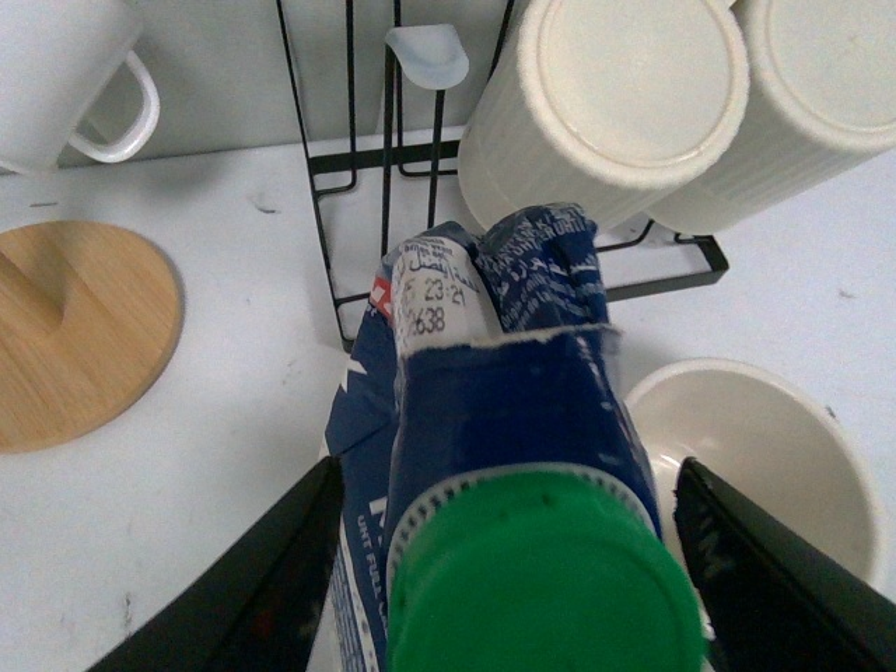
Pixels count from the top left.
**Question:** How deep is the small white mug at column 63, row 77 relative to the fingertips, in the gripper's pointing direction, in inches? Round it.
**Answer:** 5 in.

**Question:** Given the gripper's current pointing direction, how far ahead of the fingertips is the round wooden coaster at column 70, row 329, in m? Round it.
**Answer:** 0.16 m.

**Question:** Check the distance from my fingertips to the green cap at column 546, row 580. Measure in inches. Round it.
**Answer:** 2 in.

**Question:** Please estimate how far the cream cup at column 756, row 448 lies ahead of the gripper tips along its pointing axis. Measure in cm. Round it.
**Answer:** 10 cm.

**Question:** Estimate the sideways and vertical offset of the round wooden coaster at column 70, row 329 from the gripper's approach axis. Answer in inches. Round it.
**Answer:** 7 in to the left and 2 in down.

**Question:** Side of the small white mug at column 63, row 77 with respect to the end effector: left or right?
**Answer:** Left.

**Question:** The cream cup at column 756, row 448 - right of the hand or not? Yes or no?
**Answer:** Yes.

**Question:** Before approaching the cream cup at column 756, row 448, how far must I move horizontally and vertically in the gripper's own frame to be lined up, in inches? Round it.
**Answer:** 5 in to the right and 3 in down.

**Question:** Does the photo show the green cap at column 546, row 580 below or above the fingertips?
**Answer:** Below.

